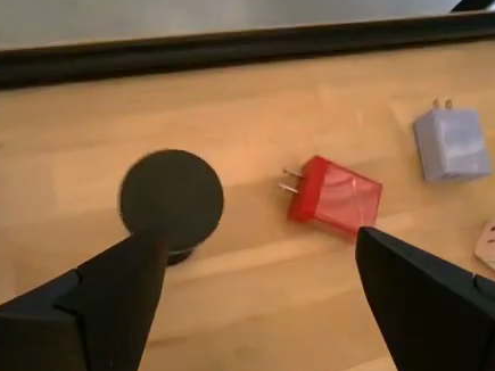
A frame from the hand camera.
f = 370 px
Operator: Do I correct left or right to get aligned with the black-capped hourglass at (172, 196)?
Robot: left
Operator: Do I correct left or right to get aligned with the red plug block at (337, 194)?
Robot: right
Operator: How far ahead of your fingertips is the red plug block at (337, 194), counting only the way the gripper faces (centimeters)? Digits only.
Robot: 14
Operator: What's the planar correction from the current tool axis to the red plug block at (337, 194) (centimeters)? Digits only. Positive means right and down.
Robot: (7, 4)
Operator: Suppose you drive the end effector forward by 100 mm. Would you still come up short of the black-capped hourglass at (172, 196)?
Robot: no
